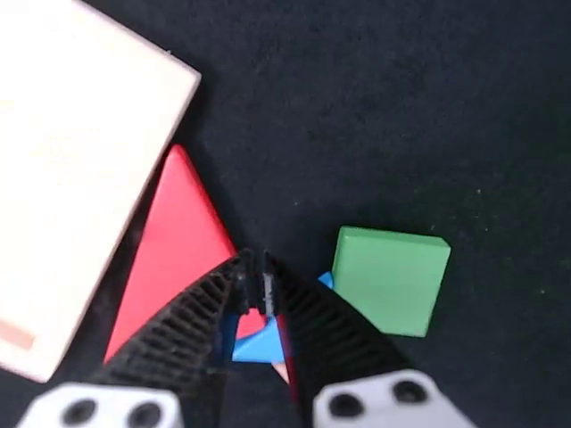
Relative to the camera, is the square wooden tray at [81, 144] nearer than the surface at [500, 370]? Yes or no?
yes
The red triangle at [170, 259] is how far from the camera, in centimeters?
about 14.3 cm
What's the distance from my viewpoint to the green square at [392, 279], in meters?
about 0.139 m
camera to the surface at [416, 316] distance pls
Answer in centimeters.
about 14.5 cm
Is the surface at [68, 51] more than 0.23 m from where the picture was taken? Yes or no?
no
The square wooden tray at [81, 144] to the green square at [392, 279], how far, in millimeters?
about 110 mm
